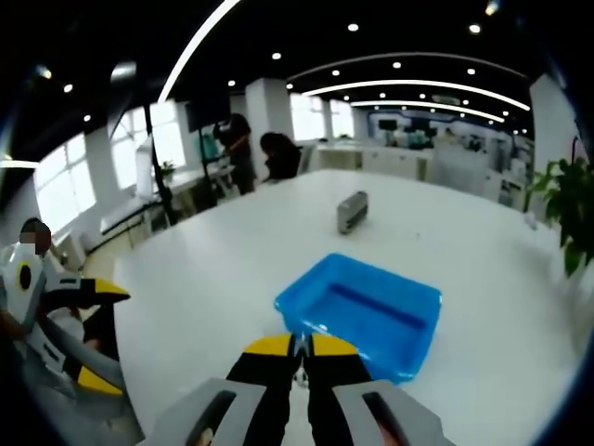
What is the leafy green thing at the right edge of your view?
It is a plant.
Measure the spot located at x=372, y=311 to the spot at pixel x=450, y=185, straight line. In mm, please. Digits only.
1362
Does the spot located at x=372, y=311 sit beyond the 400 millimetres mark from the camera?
No.
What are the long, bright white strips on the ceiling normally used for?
Lighting the room.
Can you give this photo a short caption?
A robot gripper reaches toward an empty blue tray on a white table in an office.
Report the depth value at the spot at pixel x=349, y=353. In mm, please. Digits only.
79
